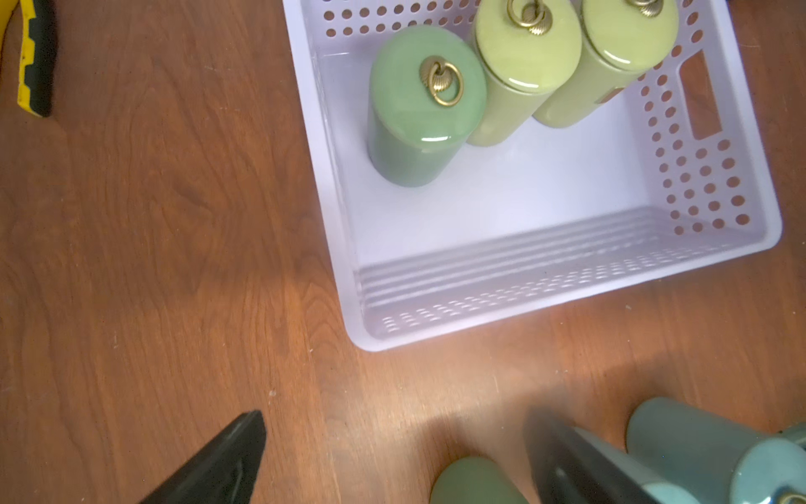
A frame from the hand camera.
Question: What forward advance puts the fingertips level with the yellow-green tea canister at (527,34)? I need it in cm. Number only.
Answer: 17.2

Question: What forward advance puts the fingertips level with the basket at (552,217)? I need it in cm. Number only.
Answer: 20.6

Question: Tell me the sideways offset of the yellow-green tea canister at (527,34) relative to the end effector. I need it in cm.
Answer: right: 8.8

Question: In the left-right direction, how far is the basket from the fingers? I need it in cm.
Answer: right: 15.5

